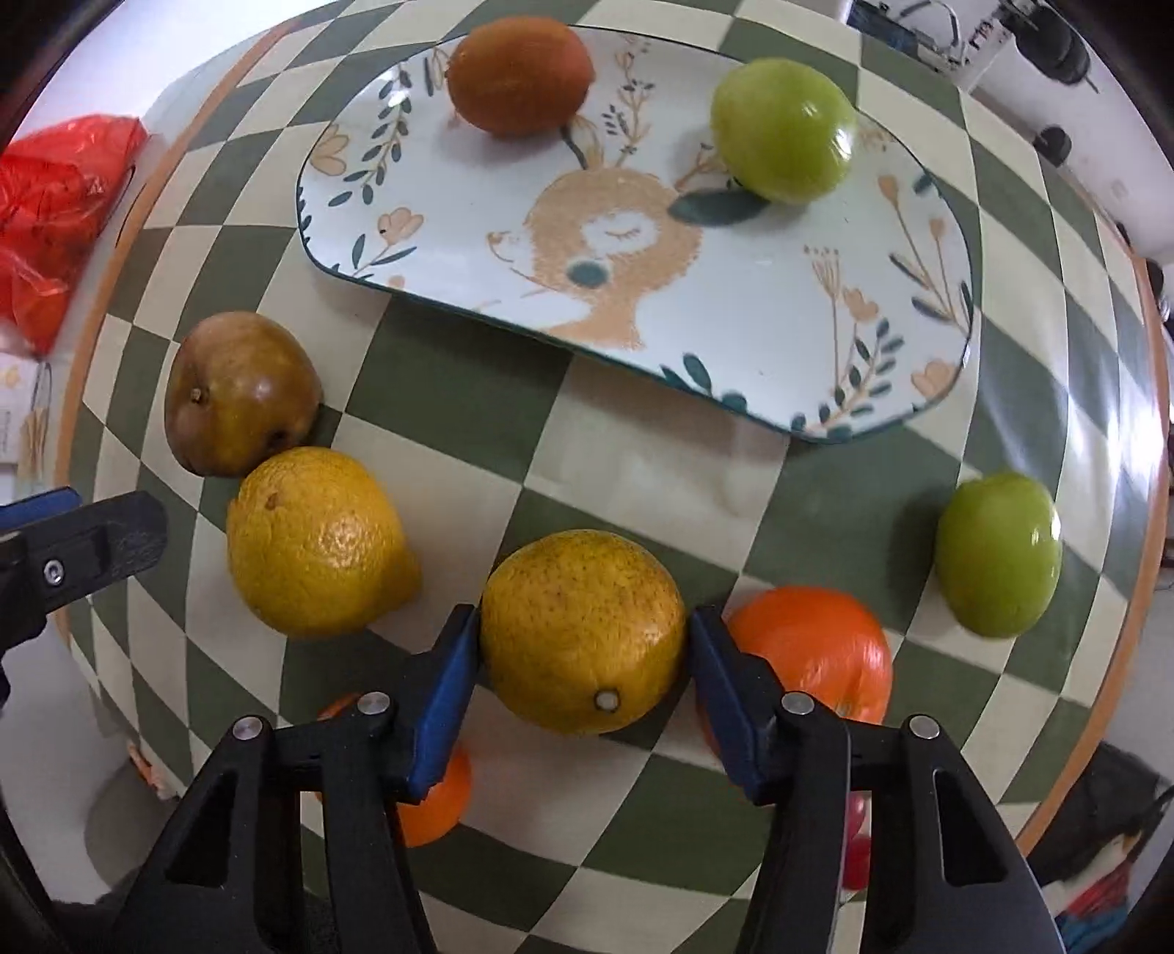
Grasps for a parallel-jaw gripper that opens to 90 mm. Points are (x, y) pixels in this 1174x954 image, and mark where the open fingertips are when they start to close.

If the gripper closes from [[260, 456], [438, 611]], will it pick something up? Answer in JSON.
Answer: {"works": true}

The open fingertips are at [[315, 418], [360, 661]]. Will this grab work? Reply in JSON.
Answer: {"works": true}

